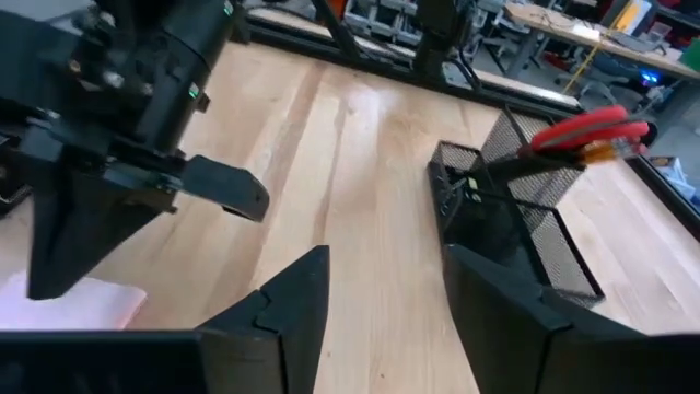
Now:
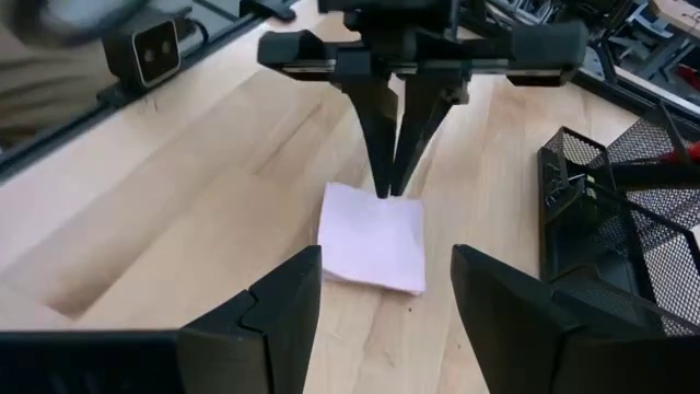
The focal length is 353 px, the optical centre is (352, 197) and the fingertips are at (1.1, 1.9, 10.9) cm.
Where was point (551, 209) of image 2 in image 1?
[446, 218]
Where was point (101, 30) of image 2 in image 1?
out of view
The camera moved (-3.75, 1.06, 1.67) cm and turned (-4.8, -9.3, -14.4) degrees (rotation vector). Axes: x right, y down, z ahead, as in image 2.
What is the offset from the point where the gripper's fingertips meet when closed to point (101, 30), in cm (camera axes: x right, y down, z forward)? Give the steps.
In image 1: out of view, so can't triangulate
Depth ≈ 24.1 cm
Right of the camera ≈ -17.4 cm
Down from the camera ≈ -11.6 cm
Offset = (right, down, depth) − fingertips = (-17.4, -11.6, 24.1) − (1.1, 1.9, 10.9) = (-18.5, -13.5, 13.2) cm
Between the fingers? no
